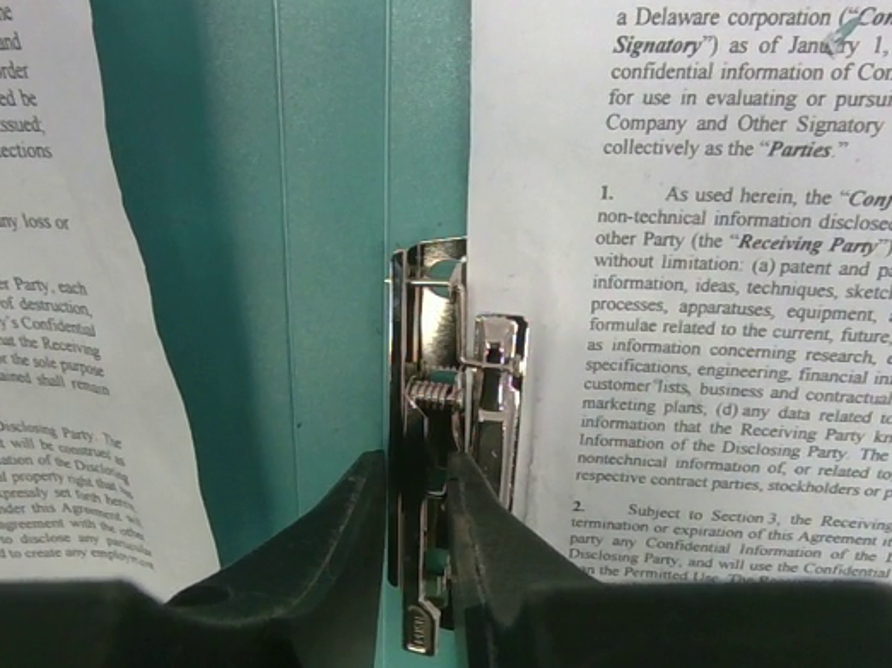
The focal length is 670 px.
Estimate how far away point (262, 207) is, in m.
0.135
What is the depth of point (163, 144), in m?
0.133
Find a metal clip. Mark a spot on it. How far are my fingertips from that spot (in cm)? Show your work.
Where the fingertips would meet: at (414, 470), depth ≈ 14.9 cm
Metal clip: at (455, 395), depth ≈ 14.3 cm
Ahead = object depth − fingertip depth = 14.3 − 14.9 = -0.6 cm
Right of the fingertips ≈ 0.9 cm
Down from the fingertips ≈ -1.7 cm
Distance = √(ahead² + right² + down²) = √((-0.6)² + 0.9² + (-1.7)²) = 2.0 cm
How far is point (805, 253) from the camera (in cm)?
12.8
